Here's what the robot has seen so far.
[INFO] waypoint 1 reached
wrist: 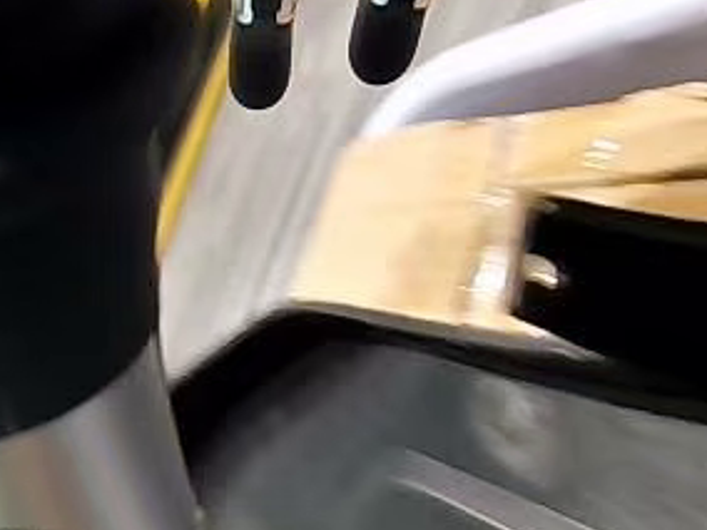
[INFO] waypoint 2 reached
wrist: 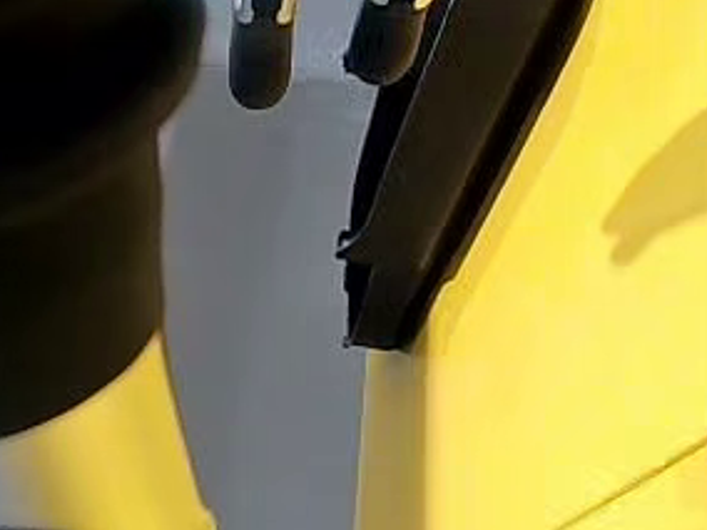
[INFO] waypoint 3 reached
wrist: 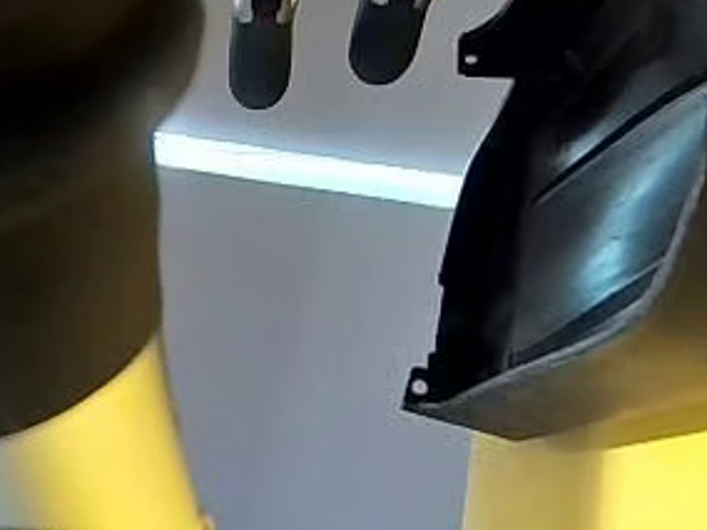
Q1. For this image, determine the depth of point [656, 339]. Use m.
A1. 0.132

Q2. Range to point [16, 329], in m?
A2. 0.060

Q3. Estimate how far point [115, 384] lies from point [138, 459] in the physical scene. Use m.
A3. 0.012

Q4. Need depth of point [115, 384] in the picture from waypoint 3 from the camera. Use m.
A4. 0.072

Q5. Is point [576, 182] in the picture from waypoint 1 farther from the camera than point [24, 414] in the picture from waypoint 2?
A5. yes

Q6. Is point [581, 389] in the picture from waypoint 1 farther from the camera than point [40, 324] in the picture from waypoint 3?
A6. yes

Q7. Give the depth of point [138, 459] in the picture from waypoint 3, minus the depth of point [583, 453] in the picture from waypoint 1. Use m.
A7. -0.035

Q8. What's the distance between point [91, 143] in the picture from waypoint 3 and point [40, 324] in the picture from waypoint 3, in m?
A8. 0.017

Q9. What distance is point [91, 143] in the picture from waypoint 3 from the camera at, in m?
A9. 0.054

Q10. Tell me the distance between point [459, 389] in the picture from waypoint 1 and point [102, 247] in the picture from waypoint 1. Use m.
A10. 0.075

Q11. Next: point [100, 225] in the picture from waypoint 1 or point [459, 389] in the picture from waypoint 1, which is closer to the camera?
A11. point [100, 225] in the picture from waypoint 1

